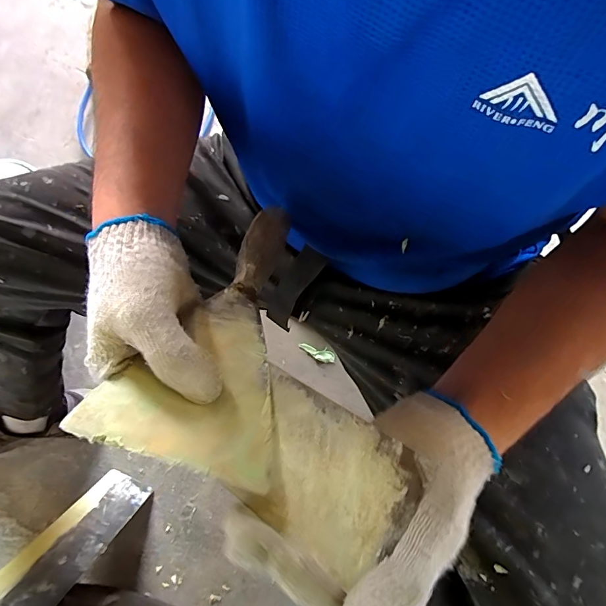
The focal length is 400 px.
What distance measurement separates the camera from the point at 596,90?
0.161 meters

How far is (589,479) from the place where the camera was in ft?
1.004

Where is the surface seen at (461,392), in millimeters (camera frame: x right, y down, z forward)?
(101, 57, 255)

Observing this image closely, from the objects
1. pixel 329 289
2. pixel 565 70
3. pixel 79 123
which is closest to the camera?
pixel 565 70

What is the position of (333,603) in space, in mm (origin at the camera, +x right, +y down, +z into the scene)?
(14, 139, 185)

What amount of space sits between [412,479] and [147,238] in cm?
20.3

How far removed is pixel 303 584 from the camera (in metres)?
0.178

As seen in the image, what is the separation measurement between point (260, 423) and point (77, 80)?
1.036m

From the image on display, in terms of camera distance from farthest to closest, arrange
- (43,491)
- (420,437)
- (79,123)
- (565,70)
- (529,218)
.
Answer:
(79,123)
(43,491)
(529,218)
(420,437)
(565,70)

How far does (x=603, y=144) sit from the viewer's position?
176 mm

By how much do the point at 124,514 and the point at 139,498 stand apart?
4.1 centimetres

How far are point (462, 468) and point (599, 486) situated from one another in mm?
182

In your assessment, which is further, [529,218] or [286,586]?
[529,218]

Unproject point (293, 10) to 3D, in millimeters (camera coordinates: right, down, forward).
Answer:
(-5, -144, 197)

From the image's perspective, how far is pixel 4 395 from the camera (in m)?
0.582

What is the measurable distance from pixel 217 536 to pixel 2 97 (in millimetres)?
1102

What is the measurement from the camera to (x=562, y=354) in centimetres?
25.2

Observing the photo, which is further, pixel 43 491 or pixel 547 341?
pixel 43 491

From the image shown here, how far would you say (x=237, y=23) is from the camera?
22.6 centimetres

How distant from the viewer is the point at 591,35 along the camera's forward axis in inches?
5.67

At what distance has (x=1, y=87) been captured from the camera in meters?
0.959

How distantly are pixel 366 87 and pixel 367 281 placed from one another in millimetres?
184

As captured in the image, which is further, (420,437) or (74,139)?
(74,139)
